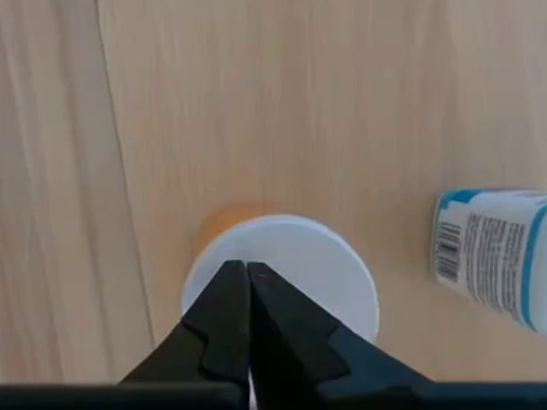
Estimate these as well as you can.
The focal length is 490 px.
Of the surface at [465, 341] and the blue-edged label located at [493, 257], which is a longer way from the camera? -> The surface at [465, 341] is further away.
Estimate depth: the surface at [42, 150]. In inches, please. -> The camera is 7.9 in from the surface at [42, 150].
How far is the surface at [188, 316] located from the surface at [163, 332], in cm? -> That's roughly 10.5 cm.
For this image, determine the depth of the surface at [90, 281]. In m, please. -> That's 0.211 m.
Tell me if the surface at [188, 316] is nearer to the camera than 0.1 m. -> Yes.
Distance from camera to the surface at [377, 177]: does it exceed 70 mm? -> Yes.
